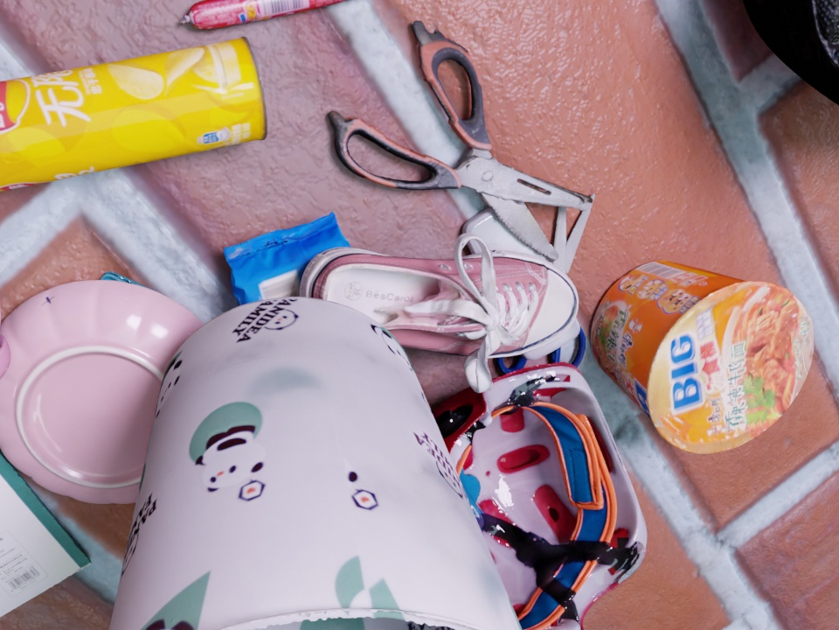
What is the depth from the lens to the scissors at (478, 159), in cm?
61.6
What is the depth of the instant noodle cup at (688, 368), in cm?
68.6
